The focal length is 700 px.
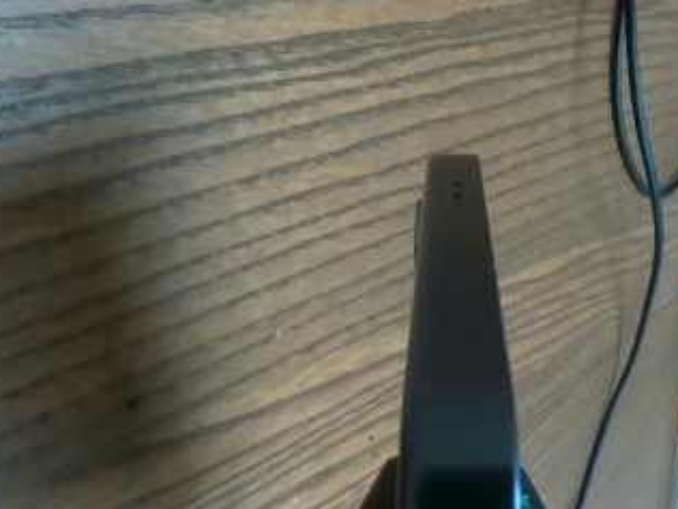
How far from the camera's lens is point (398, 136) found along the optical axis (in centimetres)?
21.4

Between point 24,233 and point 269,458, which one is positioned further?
point 269,458

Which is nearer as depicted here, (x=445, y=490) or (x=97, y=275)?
(x=445, y=490)

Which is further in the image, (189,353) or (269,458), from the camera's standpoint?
(269,458)

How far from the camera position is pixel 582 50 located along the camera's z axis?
287 mm

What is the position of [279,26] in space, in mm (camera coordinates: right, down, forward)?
(-13, -55, 174)

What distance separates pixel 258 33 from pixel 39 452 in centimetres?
10.3

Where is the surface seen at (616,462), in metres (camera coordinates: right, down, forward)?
(0.186, 0.141, 0.444)

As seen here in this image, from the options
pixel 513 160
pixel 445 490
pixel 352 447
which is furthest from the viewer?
pixel 513 160

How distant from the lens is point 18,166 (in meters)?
0.140

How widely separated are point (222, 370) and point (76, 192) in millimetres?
60

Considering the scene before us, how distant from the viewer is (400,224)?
22.3 centimetres

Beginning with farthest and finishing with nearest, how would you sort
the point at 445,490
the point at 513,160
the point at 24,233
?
1. the point at 513,160
2. the point at 24,233
3. the point at 445,490

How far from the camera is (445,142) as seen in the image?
231mm

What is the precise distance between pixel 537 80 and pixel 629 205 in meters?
0.134

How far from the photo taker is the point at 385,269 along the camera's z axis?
223 mm

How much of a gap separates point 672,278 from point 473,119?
0.948 feet

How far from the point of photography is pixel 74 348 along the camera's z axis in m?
0.156

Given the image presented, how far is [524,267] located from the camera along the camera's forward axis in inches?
11.43

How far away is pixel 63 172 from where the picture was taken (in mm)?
146

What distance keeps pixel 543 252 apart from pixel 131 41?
20.5cm

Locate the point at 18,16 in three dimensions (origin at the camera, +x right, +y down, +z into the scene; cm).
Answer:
(-5.5, -4.2, 13.4)

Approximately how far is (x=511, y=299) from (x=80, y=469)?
18.1 cm
